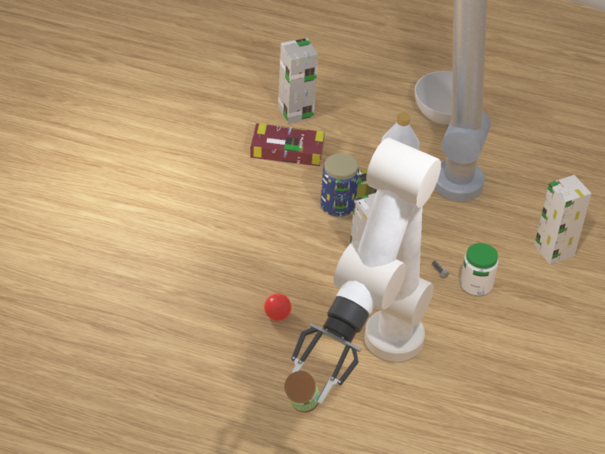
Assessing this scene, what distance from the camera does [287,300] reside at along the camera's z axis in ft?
10.00

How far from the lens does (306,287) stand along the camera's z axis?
123.87 inches

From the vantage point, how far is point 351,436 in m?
2.86

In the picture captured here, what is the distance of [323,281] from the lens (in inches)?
124.56

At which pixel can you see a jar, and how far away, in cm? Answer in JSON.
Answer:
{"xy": [479, 268], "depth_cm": 309.4}

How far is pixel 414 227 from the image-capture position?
2700 millimetres

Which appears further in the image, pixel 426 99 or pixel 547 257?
pixel 426 99

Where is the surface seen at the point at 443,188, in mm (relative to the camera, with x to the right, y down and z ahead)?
(341, -94, 3359)

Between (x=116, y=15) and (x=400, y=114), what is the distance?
1084mm

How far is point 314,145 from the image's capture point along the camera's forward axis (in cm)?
343.4

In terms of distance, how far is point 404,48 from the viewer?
379.4 centimetres

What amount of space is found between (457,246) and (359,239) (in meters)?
0.26

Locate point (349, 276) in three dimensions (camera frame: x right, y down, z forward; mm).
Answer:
(89, 95, 2659)

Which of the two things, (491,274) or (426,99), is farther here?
(426,99)

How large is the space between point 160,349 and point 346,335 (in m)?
0.54

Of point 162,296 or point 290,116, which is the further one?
point 290,116

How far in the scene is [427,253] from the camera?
3.24 meters

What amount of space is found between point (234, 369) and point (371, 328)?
312 millimetres
